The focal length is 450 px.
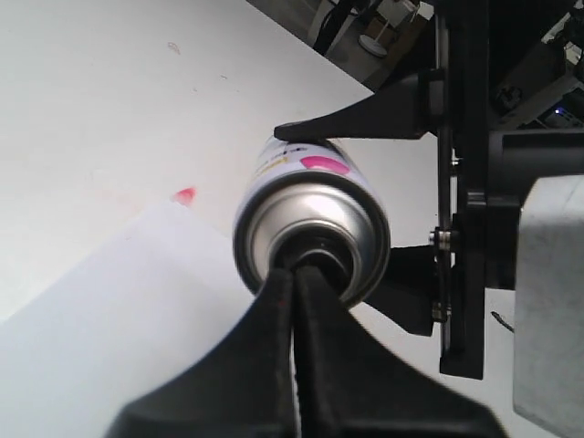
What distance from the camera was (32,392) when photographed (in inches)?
9.30

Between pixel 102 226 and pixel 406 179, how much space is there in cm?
41.3

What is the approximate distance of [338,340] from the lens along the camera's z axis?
0.08 metres

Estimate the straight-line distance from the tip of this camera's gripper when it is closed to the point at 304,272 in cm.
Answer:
1.5

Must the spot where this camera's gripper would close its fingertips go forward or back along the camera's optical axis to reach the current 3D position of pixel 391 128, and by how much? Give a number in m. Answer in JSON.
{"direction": "forward", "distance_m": 0.075}

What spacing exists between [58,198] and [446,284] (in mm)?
273

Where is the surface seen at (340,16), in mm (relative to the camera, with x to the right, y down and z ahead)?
(125, -448, 1113)

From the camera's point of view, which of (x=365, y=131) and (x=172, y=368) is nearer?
(x=365, y=131)

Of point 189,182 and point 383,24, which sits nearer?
point 189,182

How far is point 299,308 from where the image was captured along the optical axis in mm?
97

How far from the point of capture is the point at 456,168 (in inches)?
7.68

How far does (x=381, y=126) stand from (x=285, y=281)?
0.363 feet

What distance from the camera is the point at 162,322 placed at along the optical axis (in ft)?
0.98

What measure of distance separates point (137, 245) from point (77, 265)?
45mm

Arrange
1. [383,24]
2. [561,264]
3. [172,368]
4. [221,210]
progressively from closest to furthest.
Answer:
[561,264] → [172,368] → [221,210] → [383,24]

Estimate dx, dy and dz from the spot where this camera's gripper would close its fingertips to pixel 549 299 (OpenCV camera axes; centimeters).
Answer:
(7.3, -0.3, 1.2)

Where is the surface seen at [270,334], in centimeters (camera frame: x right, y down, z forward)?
(-0.4, 2.5, 8.2)

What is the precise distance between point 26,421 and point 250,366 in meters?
0.22

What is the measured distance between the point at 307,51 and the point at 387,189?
34.8 cm

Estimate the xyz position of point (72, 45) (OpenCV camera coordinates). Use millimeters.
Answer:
(-227, -161, 475)

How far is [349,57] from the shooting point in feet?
9.80

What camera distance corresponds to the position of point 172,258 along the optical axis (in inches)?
13.33

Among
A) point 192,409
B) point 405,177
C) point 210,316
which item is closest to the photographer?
point 192,409

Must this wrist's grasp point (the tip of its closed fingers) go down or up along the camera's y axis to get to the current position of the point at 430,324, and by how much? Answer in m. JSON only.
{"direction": "down", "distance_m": 0.031}

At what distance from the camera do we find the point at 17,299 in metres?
0.27

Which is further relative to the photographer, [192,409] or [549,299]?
[549,299]

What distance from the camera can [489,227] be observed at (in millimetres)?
183
